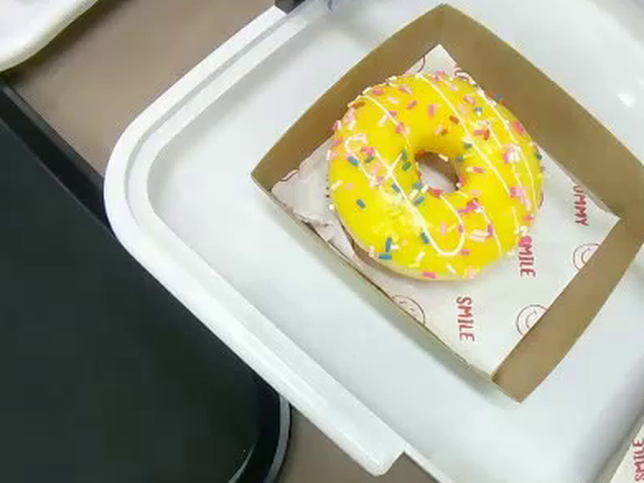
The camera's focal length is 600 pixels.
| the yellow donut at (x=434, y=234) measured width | 9.1 centimeters |
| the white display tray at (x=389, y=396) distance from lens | 25.0 centimeters |
